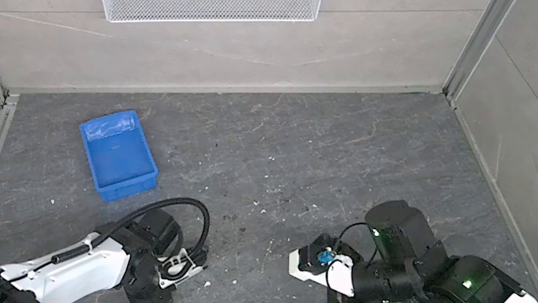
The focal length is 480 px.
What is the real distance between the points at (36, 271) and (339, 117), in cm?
86.9
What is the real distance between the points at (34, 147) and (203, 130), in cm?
40.5
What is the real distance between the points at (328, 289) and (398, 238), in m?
0.145
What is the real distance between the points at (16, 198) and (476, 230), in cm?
97.5
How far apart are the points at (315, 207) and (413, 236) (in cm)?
45.1
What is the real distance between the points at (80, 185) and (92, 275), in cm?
49.8
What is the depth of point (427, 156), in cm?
111.5
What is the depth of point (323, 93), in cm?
123.8
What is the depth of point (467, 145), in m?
1.190
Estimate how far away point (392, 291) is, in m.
0.610
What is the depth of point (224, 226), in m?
0.986
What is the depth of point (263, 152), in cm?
111.1
